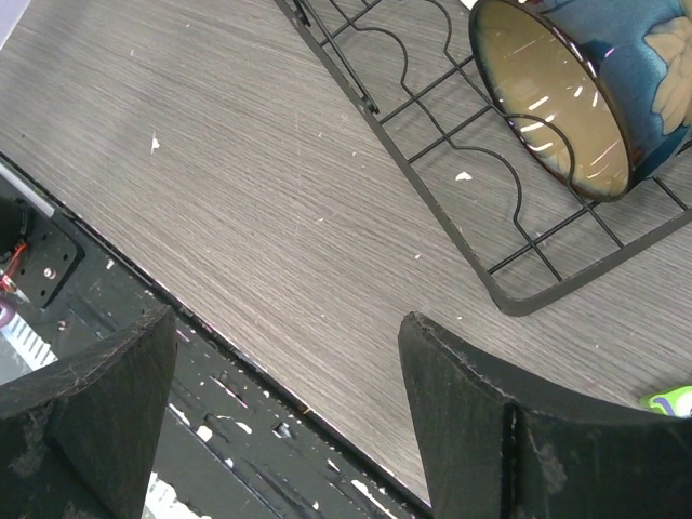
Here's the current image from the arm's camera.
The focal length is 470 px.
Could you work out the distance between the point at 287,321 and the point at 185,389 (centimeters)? 9.9 cm
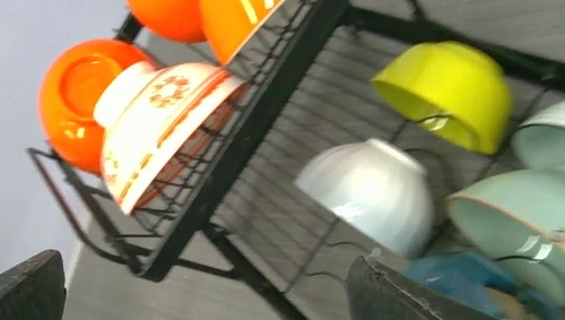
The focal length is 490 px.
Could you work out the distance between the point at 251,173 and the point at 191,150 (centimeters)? 32.9 cm
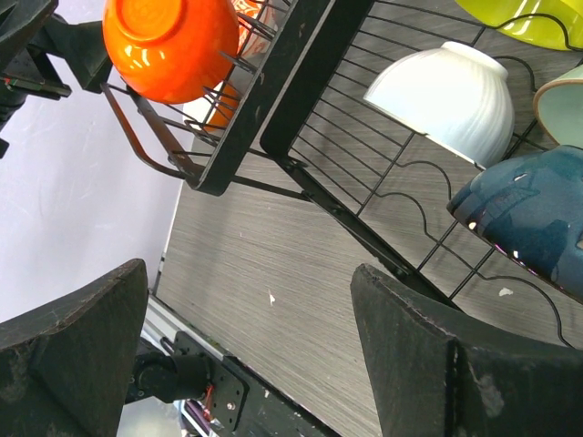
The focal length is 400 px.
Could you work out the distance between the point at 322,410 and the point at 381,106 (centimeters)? 32.7 cm
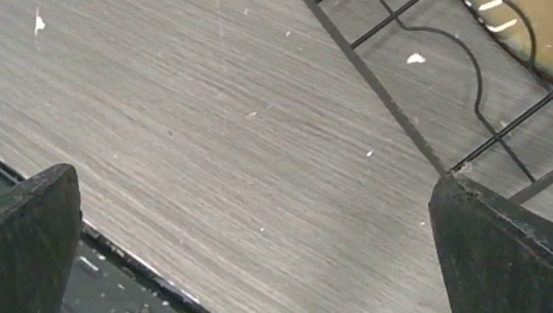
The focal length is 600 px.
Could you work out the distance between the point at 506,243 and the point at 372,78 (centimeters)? 26.0 cm
